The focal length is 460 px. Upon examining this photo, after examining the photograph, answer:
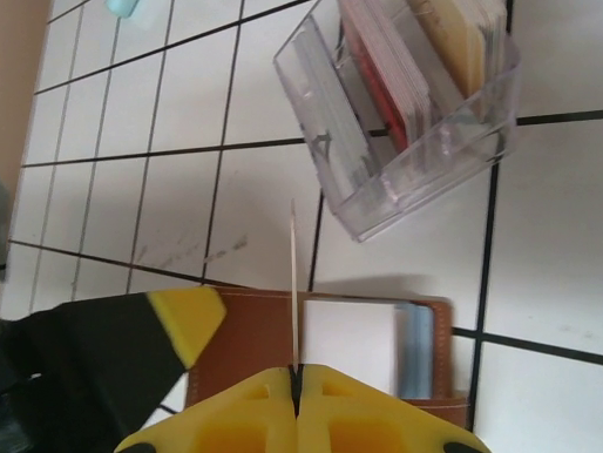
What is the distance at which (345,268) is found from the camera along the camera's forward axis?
26.4 centimetres

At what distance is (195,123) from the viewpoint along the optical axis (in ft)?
1.22

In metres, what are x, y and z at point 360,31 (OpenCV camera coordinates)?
(0.025, -0.083, 0.195)

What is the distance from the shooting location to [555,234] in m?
0.20

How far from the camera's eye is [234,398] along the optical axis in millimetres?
77

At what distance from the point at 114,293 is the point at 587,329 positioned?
364 mm

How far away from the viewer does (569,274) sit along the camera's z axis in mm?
195

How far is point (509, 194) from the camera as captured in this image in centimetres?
21.4

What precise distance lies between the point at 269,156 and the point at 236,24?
125 millimetres

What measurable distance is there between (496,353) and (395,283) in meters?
0.06

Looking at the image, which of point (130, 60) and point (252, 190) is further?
point (130, 60)

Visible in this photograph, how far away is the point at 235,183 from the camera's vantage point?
33.3 centimetres

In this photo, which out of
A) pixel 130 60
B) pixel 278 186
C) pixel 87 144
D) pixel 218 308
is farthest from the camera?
pixel 87 144

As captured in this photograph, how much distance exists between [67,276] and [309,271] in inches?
12.64

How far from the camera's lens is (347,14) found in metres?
0.20

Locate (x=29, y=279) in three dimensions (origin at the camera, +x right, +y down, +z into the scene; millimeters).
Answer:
(-324, 64, 539)

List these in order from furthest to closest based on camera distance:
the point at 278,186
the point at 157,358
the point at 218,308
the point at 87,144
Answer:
the point at 87,144, the point at 278,186, the point at 218,308, the point at 157,358

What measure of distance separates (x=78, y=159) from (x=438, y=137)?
1.441ft

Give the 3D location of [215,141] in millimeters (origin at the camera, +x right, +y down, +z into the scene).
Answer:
(-66, -65, 354)

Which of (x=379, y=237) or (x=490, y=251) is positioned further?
(x=379, y=237)

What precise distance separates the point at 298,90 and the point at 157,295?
0.414 ft

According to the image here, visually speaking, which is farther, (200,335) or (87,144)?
(87,144)

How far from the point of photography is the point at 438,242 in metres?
0.23
